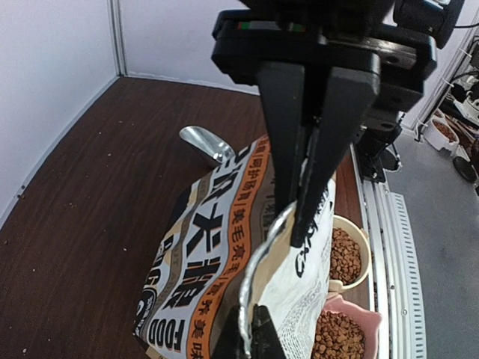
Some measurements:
The pink bowl located at (368, 319) lies ahead of the gripper tips, along the gripper axis, by 127 millimeters.
Relative to the gripper, the pink bowl located at (368, 319) is on the right.
